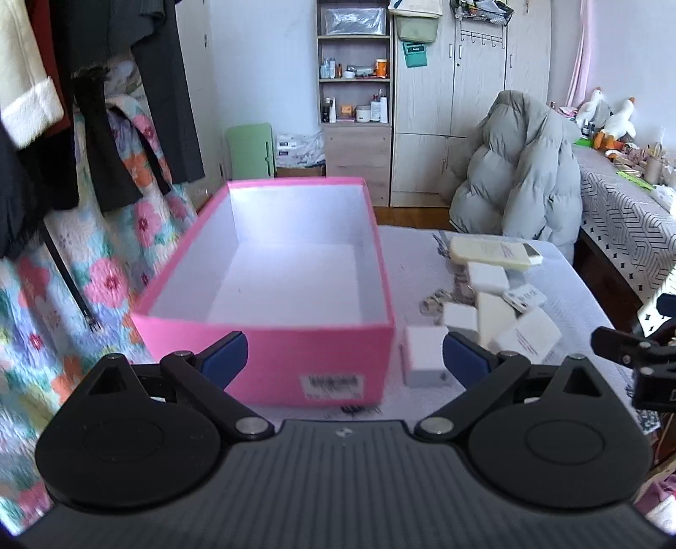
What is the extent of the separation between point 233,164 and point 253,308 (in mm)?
2328

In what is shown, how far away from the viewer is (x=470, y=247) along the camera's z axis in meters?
0.432

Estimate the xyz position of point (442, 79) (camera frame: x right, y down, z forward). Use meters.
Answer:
(0.647, -1.155, 1.695)

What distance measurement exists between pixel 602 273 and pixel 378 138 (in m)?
1.595

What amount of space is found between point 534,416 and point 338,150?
2.139 meters

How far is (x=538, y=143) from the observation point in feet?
2.522

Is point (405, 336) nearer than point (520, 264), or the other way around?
point (405, 336)

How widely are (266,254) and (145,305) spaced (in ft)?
0.847

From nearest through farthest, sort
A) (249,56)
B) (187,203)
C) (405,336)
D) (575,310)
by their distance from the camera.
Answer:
(405,336)
(575,310)
(187,203)
(249,56)

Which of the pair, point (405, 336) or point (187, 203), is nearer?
point (405, 336)

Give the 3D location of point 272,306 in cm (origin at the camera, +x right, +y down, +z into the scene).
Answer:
(-8.5, 5.6, 38.1)

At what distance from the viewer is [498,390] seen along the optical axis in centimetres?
6.9

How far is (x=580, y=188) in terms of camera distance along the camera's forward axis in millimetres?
808

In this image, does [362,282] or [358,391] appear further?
[362,282]

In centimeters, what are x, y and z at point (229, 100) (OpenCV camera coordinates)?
(-86.1, -124.5, 210.9)

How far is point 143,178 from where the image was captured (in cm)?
93.5

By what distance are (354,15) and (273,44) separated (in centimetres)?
66.6

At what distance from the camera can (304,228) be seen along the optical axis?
478mm

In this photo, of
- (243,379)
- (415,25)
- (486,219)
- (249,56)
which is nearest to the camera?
(243,379)

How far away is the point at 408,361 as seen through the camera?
11.15 inches

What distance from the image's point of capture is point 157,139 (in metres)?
0.894

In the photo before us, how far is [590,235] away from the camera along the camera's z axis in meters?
0.815

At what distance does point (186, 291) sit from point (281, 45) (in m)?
2.230
